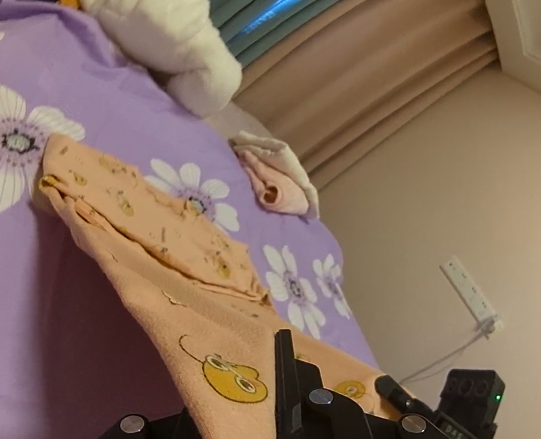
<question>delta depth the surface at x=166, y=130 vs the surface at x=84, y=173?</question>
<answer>Behind the surface at x=84, y=173, at a greater camera distance, sits the surface at x=166, y=130, by 27.3 cm.</answer>
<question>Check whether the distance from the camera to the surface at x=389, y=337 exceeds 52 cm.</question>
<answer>yep</answer>
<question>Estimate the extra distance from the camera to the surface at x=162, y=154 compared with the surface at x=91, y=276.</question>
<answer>Relative to the camera, the surface at x=162, y=154 is deeper than the surface at x=91, y=276 by 29.3 cm.</answer>
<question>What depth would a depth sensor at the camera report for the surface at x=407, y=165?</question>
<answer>From the lens, the surface at x=407, y=165 is about 151.0 cm away.</answer>
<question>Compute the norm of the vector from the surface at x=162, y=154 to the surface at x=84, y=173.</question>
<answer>The segment joining the surface at x=162, y=154 and the surface at x=84, y=173 has a length of 25.9 cm.</answer>
